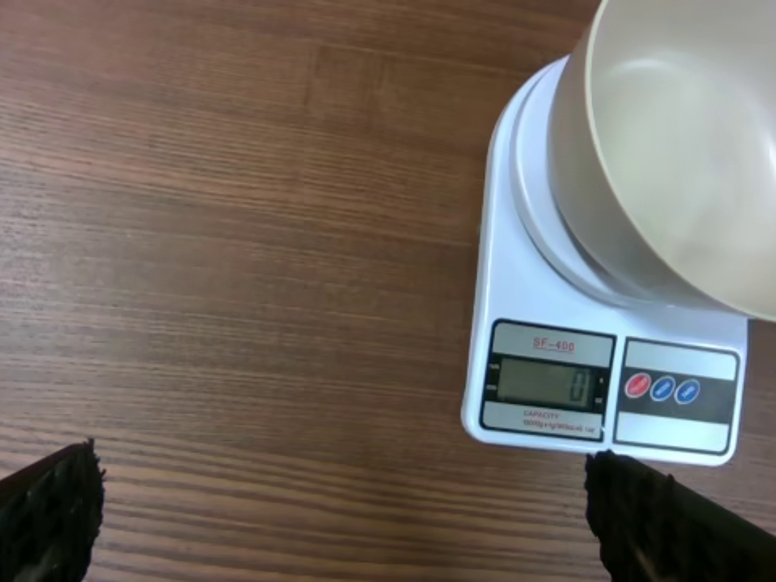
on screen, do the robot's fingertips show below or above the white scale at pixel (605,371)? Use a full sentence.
The robot's fingertips appear below the white scale at pixel (605,371) in the 2D image.
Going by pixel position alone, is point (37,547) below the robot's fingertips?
Yes.
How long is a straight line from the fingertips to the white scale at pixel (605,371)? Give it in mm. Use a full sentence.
The straight-line distance between the gripper tips and the white scale at pixel (605,371) is 214 mm.
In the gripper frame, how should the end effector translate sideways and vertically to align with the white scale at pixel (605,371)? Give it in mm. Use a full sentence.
The in-plane displacement from the gripper axis to the white scale at pixel (605,371) amounts to 128 mm to the right and 81 mm down.
